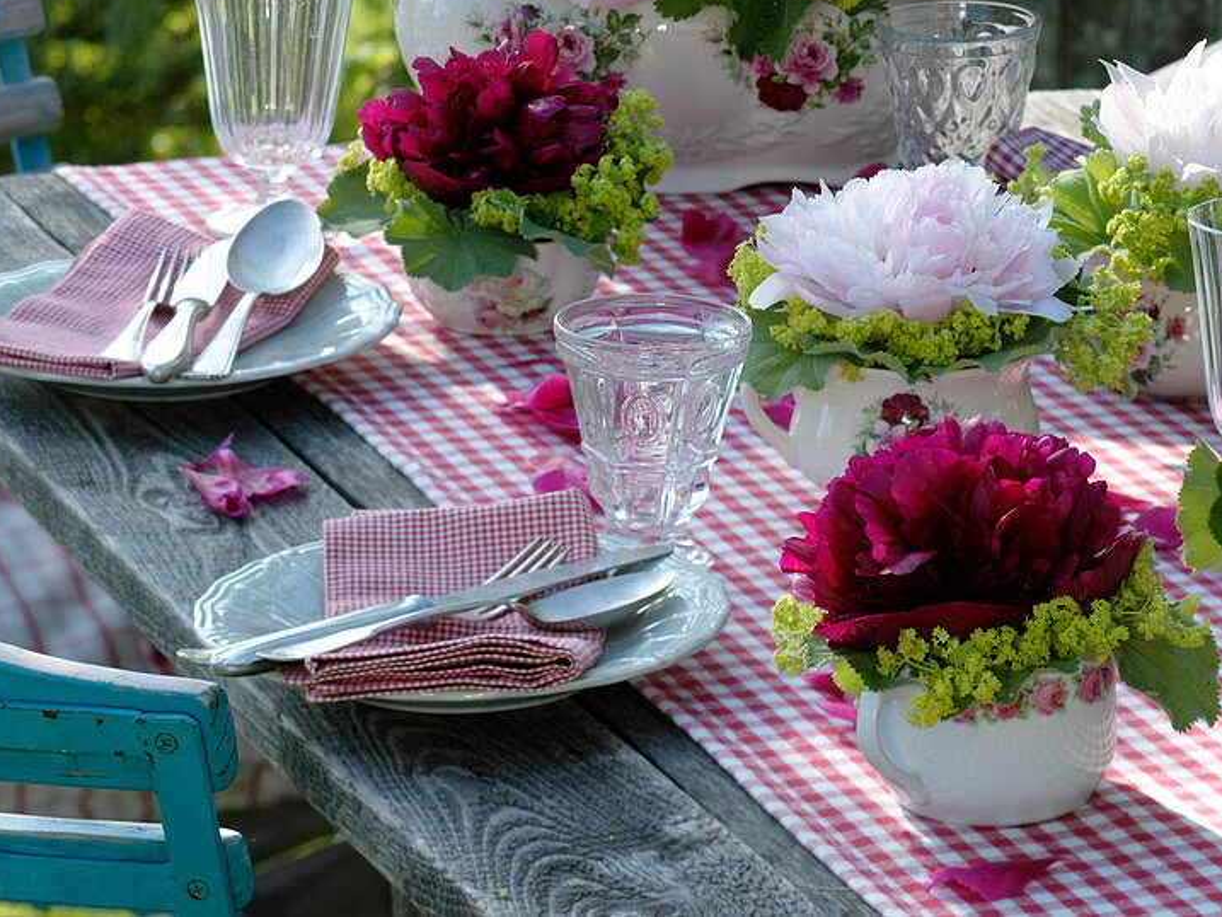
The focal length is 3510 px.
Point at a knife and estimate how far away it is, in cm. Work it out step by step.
Pixel: (406, 614)
Edges: (174, 655), (668, 546)
Span in the image = √((668 - 174)² + (655 - 546)²) = 506 px
Physical span ≈ 19.4 cm
Depth = focal length × physical span / span in the image = 3510 × 19.4 / 506 = 134.6 cm
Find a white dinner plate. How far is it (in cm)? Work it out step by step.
Pixel: (621, 657)
Edges: (193, 609), (711, 638)
Span in the image = √((711 - 193)² + (638 - 609)²) = 519 px
Physical span ≈ 20.4 cm
Depth = focal length × physical span / span in the image = 3510 × 20.4 / 519 = 138.0 cm
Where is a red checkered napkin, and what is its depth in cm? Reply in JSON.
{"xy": [96, 309], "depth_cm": 165.8}
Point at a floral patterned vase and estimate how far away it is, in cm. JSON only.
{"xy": [687, 74], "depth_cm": 182.4}
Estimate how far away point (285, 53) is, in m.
1.742
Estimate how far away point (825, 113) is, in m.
1.843
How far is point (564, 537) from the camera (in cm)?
140.5
